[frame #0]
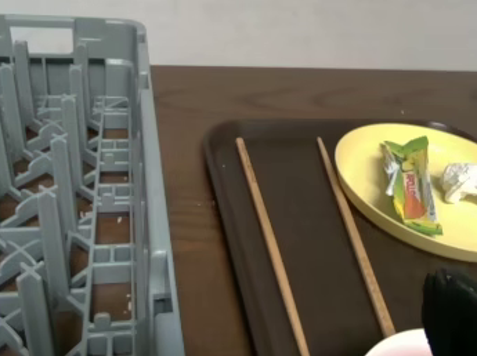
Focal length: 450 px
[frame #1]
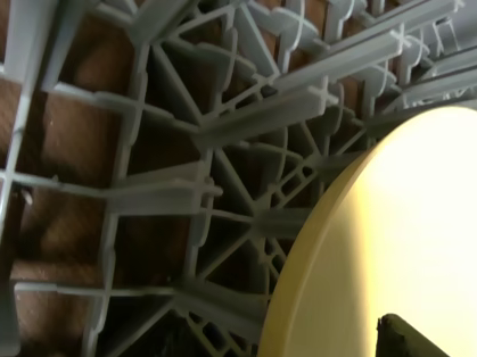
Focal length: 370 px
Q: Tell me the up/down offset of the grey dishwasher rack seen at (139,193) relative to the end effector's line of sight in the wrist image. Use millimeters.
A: Looks like 24mm up.
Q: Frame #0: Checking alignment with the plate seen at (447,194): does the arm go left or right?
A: I'd say right.
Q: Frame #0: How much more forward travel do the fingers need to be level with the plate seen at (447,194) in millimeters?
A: 260mm ahead.
